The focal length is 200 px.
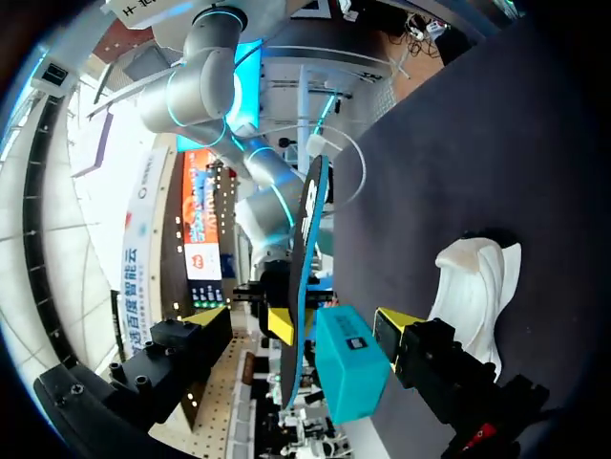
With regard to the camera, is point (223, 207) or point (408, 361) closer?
point (408, 361)

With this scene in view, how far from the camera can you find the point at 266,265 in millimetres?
320

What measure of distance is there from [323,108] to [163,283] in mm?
7239

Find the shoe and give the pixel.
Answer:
(474, 288)

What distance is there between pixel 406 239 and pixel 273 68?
3.317 m

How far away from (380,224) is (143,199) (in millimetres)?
7746

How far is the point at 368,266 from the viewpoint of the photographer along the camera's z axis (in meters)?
0.627

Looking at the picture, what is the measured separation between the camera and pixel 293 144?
5008 millimetres

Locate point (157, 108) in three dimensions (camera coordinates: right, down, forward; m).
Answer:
(-0.253, -0.216, 0.227)

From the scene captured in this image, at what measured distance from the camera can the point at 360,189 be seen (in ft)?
2.182

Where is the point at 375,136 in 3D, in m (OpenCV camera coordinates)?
(0.211, -0.287, 0.518)

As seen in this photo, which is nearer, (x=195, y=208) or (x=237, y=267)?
(x=195, y=208)

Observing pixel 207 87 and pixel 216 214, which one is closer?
pixel 207 87

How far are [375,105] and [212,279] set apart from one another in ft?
25.696

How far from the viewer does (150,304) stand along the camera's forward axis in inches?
197.96

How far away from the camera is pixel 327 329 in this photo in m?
0.604

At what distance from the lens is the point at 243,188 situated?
263.48 inches

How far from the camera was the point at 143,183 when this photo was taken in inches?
210.38

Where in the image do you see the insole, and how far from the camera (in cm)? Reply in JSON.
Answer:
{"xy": [304, 277], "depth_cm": 13.8}
